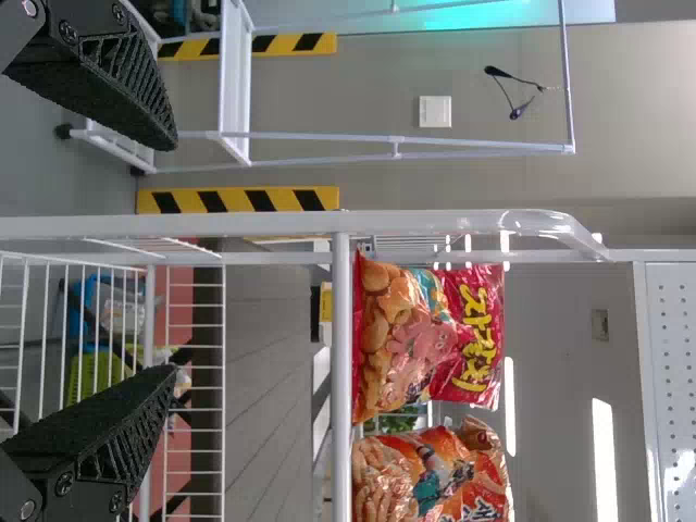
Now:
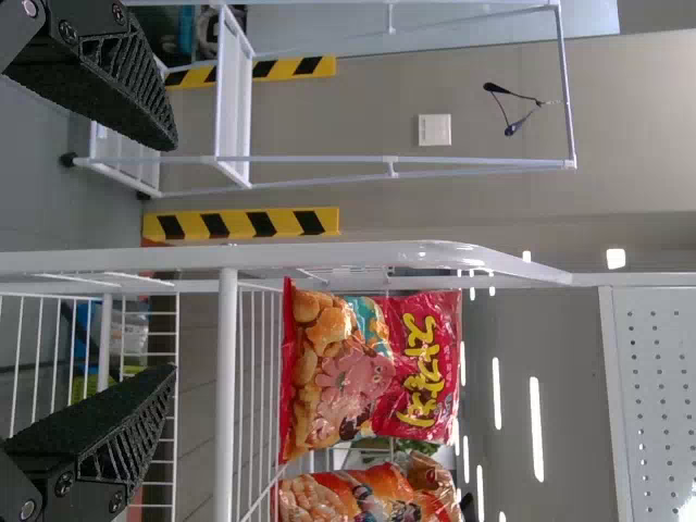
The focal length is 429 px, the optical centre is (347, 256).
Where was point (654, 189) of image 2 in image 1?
[649, 177]
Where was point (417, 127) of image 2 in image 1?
[417, 109]
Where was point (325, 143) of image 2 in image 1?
[324, 122]
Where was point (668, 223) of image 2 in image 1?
[661, 211]
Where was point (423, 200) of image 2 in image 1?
[421, 182]
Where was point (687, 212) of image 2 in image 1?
[681, 201]
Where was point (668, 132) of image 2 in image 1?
[666, 120]
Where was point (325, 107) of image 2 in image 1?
[325, 85]
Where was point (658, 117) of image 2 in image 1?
[657, 106]
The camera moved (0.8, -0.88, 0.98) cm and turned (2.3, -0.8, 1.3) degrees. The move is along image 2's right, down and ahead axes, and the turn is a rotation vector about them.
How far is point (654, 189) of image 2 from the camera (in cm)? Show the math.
Match in image 1: (649, 177)
Lens distortion: small
Corrected for the turn = (649, 177) rotated by (-2.3, 0.8, -1.3) degrees = (654, 187)
Disparity in y = 187 - 189 = -2 px, too small to triangulate
Depth by eye: about 145.6 cm
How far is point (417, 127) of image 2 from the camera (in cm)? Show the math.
Match in image 1: (417, 109)
Lens distortion: small
Corrected for the turn = (417, 109) rotated by (-2.3, 0.8, -1.3) degrees = (419, 126)
Disparity in x = 419 - 417 = 2 px, too small to triangulate
Depth by eye: about 160.3 cm
